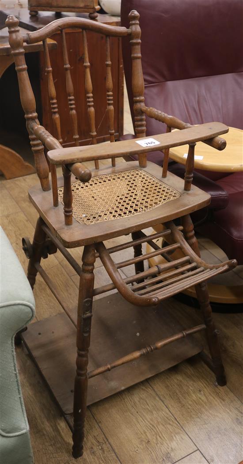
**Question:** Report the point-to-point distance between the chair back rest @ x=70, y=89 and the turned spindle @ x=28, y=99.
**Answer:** Straight line: 0.6 ft.

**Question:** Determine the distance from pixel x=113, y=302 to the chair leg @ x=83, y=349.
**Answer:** Roughly 1.4 ft in a straight line.

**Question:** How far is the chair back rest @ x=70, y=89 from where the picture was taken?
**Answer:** The chair back rest @ x=70, y=89 sits about 5.9 ft away.

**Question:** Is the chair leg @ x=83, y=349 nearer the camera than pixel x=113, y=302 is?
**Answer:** Yes.

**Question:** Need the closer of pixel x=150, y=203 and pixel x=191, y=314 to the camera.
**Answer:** That's pixel x=150, y=203.

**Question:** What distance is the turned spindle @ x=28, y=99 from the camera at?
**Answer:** Approximately 5.4 ft.

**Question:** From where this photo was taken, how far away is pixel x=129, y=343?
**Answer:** About 6.1 ft from the camera.

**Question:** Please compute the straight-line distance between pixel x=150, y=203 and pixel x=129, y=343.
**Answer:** Around 1.4 ft, point to point.

